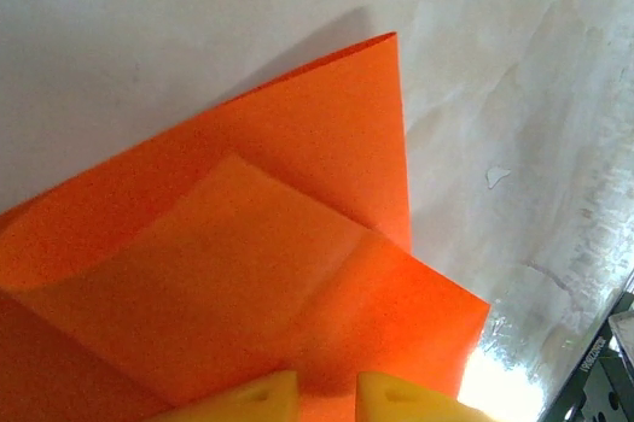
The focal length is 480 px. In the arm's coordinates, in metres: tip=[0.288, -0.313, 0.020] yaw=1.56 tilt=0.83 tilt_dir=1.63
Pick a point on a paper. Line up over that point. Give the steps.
Paper: at (245, 241)
Going straight down, the gripper lands at: (323, 392)
Offset right in the picture ~ -0.014 m
Offset up in the picture ~ 0.038 m
Picture right, in the arm's axes = (cos(yaw), sin(yaw)) = (cos(1.56), sin(1.56)) = (0.011, 1.000)
Picture up, in the arm's axes = (-sin(yaw), cos(yaw)) = (-1.000, 0.011)
Move = offset right * picture right + offset up * picture up = -0.014 * (0.011, 1.000) + 0.038 * (-1.000, 0.011) = (-0.038, -0.014) m
Goal = tip + move = (0.288, -0.313) + (-0.038, -0.014) = (0.250, -0.327) m
Distance to move = sqrt((-0.038)**2 + (-0.014)**2) = 0.040 m
Lined up to begin with (within 0.02 m)? 0.040 >= 0.02, so no
